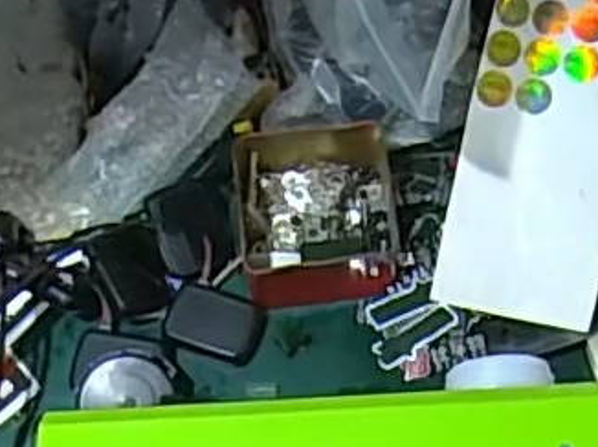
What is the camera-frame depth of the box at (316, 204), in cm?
66.4
